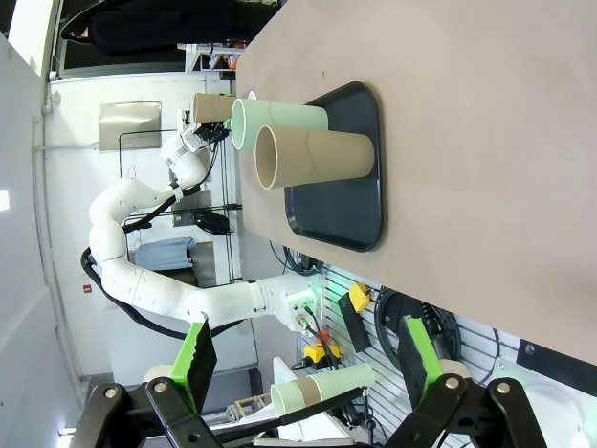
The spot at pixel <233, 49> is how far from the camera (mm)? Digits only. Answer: 2877
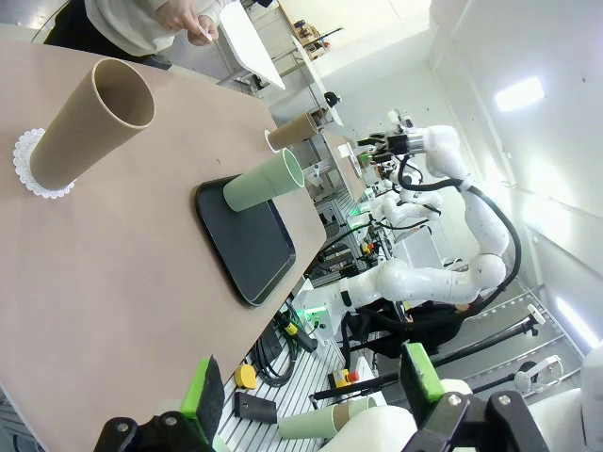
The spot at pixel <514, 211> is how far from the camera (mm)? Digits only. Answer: 4025
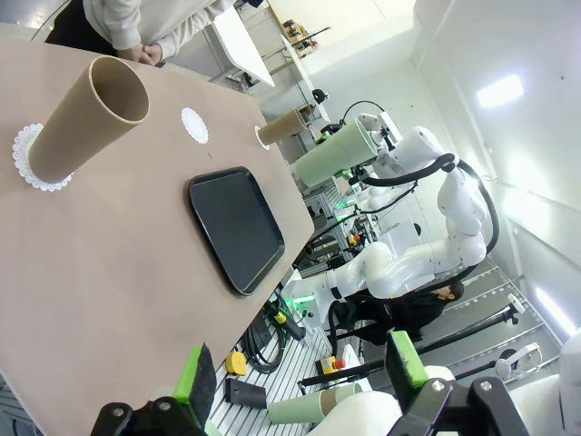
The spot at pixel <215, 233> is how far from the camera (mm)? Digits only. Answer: 638
